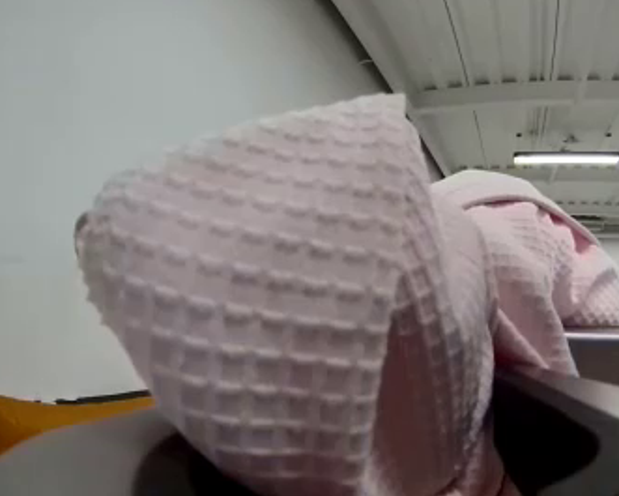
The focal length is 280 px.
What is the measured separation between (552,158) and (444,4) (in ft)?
5.762

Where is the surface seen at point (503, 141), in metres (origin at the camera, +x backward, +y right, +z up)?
(-2.456, 2.053, 1.184)

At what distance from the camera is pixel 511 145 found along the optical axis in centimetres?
247.6

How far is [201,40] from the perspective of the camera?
926 mm

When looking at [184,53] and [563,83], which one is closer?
[184,53]

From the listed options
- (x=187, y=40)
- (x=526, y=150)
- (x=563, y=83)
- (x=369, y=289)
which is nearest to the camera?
(x=369, y=289)

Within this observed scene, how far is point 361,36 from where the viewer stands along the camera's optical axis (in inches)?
58.86

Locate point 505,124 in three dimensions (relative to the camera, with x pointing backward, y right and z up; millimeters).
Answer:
(-2167, 1856, 1234)

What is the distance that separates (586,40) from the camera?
0.982 m

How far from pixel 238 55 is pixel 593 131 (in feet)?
10.144

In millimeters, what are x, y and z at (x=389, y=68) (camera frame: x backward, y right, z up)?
(-1733, 517, 1283)

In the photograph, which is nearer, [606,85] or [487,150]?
[606,85]

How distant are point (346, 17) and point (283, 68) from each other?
1.892 feet

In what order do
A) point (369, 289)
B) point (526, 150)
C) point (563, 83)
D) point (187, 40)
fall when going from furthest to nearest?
1. point (526, 150)
2. point (563, 83)
3. point (187, 40)
4. point (369, 289)

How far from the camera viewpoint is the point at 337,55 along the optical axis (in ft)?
5.025

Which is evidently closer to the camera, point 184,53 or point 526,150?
point 184,53

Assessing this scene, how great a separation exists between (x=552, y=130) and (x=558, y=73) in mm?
864

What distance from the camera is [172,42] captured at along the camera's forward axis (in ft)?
2.794

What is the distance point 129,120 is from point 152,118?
0.078 m

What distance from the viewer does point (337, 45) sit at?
4.948 feet

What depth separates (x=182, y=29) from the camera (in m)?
0.857

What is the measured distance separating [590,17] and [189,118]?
220.6 cm

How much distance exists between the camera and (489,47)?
1414 millimetres
